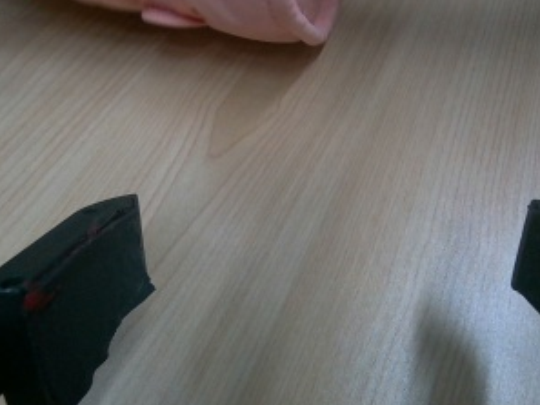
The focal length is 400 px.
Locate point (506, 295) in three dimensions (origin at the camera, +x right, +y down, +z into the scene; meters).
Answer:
(0.070, 0.028, 0.113)

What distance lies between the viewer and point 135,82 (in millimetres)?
174

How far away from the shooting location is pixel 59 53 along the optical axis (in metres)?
0.189

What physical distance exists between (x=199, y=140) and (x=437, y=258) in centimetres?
9.5

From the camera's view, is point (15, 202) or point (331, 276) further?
point (15, 202)

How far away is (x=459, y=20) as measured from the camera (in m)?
0.179

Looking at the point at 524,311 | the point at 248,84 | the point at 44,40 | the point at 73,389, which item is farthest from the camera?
the point at 44,40

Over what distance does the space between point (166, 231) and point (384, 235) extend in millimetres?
72

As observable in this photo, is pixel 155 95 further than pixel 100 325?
Yes

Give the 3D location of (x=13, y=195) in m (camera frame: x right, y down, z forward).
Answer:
(-0.092, -0.003, 0.147)

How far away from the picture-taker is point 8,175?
0.500ft

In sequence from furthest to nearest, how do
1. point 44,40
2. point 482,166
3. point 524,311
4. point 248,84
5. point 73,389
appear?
point 44,40 > point 248,84 > point 482,166 > point 524,311 > point 73,389

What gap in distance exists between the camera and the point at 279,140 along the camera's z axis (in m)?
0.150

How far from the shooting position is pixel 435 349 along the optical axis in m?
0.107

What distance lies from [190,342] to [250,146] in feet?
0.238

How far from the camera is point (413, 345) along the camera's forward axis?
10.8 centimetres

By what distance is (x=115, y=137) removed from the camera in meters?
0.158

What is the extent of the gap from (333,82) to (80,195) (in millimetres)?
107

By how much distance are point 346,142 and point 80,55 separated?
0.428ft

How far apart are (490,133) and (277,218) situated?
87 mm

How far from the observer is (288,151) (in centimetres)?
14.7

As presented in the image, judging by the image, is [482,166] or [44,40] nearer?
[482,166]

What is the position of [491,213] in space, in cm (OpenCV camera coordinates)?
(7.4, 0.4, 12.7)
